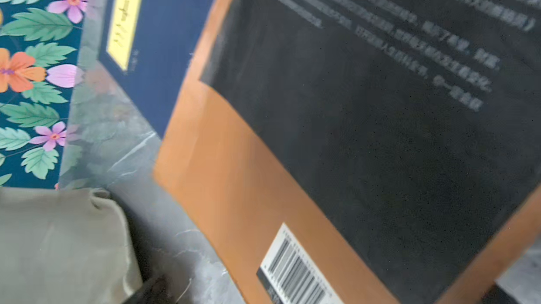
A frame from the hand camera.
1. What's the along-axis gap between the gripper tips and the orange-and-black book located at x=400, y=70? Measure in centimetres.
3.3 cm.
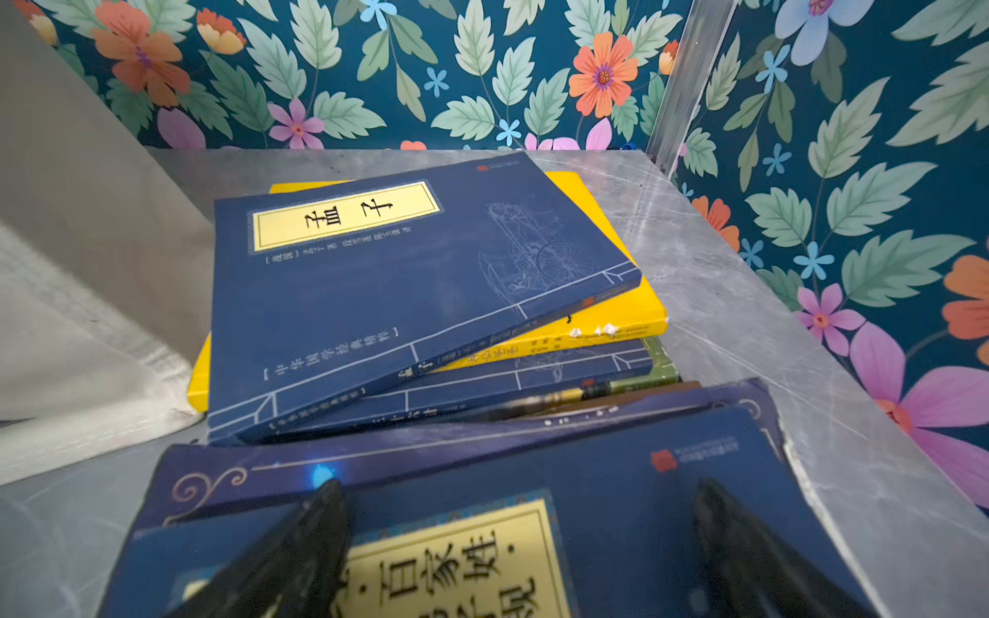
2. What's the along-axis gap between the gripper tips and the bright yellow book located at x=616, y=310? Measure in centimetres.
9.0 cm.
